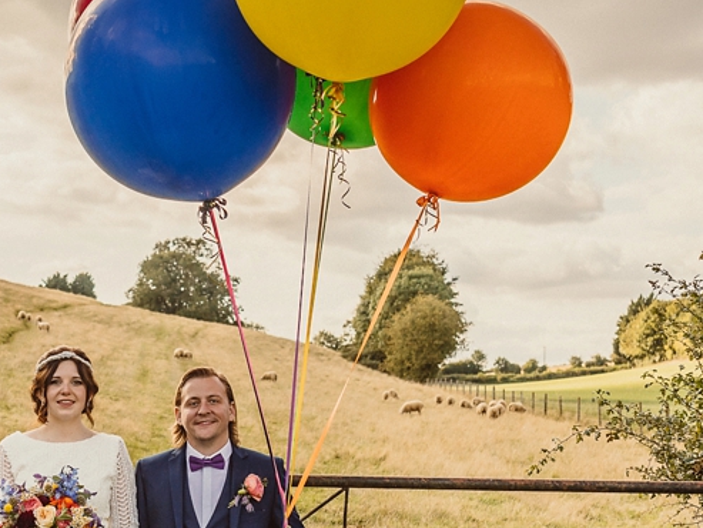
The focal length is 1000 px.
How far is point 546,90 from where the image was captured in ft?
13.3

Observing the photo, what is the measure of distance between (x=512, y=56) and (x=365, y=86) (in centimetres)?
60

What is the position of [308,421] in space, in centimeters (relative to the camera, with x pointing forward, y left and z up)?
(2447, 106, -388)

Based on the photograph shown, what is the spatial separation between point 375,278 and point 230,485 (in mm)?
36091

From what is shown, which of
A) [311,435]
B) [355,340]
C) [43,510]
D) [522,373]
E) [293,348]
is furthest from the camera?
[522,373]

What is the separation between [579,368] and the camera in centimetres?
7515

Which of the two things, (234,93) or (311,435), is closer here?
(234,93)

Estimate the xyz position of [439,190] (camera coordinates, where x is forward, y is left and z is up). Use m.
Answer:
(4.17, -0.34, 0.28)

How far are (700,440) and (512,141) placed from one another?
2.35 meters

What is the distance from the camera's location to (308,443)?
22608mm

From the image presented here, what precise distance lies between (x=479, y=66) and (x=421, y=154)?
380mm

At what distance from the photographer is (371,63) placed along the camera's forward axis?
12.3ft

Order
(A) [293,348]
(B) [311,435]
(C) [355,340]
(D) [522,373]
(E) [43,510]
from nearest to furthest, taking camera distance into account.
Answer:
1. (E) [43,510]
2. (B) [311,435]
3. (A) [293,348]
4. (C) [355,340]
5. (D) [522,373]

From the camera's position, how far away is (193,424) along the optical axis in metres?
3.97

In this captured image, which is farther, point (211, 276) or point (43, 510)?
point (211, 276)

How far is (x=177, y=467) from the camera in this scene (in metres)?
3.96

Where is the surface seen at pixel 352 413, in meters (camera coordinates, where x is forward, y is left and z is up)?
(25.74, -0.02, -3.84)

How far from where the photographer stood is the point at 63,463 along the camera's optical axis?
3.92 m

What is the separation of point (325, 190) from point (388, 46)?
670mm

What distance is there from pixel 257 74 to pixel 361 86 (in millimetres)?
603

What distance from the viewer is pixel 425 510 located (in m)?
14.7

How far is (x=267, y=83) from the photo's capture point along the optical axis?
386cm
